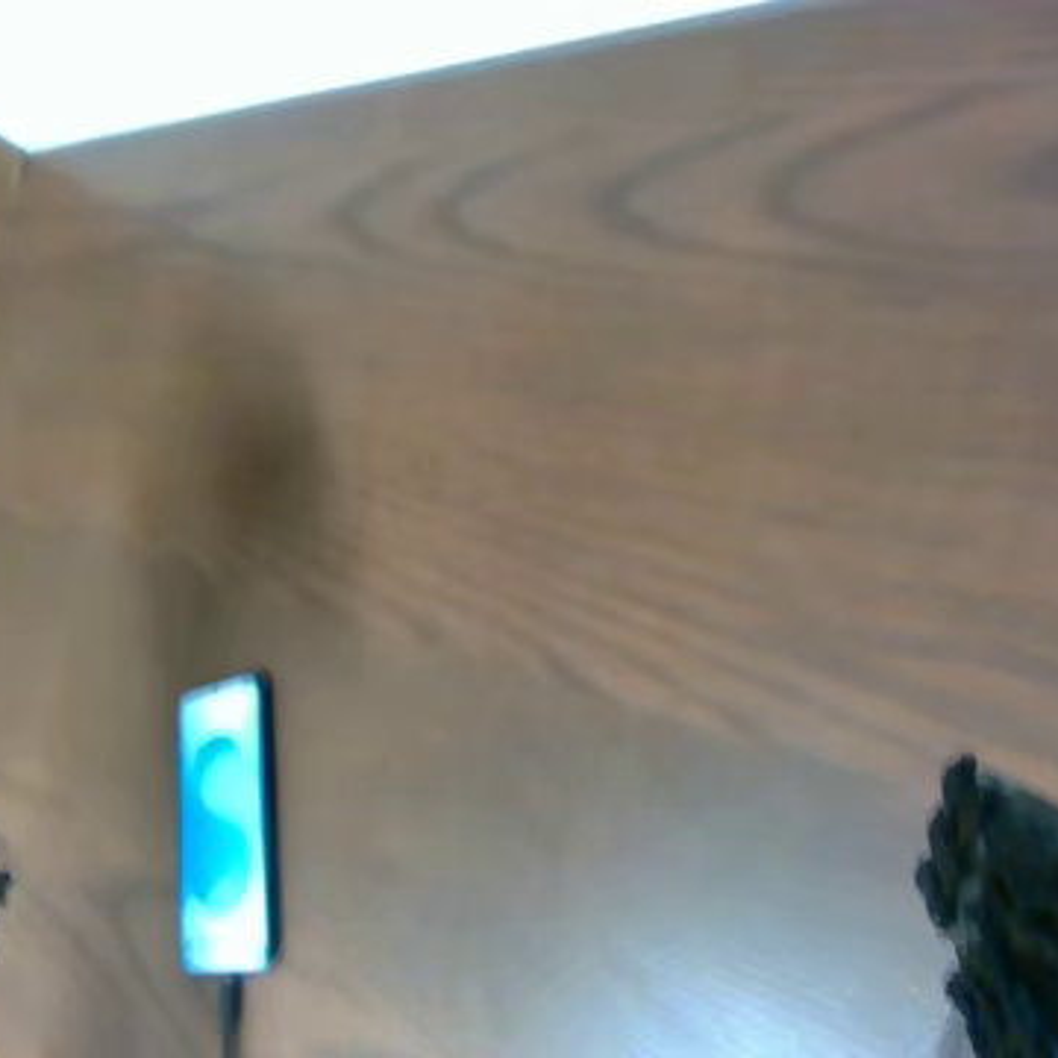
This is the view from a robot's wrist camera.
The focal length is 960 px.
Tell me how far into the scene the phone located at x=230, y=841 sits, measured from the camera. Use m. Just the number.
0.540
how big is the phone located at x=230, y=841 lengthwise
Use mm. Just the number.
163
